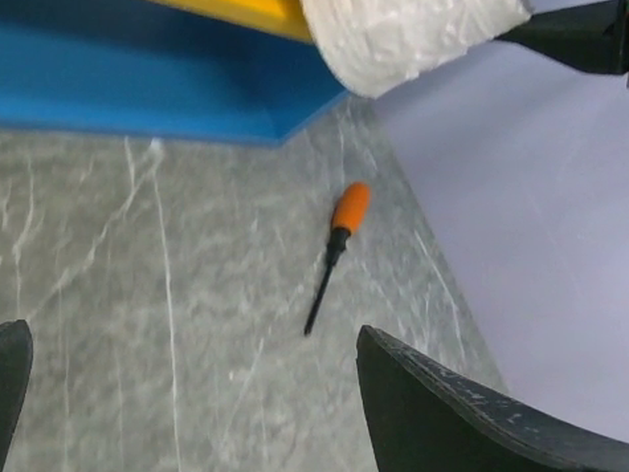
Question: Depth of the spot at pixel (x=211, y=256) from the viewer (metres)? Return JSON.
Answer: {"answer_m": 0.431}

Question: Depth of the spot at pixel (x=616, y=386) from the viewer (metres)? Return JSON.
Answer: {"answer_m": 0.652}

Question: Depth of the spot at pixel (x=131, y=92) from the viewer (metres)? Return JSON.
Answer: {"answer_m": 0.424}

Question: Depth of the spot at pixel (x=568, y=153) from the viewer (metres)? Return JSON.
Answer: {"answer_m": 0.648}

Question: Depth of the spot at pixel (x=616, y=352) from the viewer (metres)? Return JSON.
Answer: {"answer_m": 0.648}

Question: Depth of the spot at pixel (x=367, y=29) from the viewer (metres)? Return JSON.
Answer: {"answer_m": 0.353}

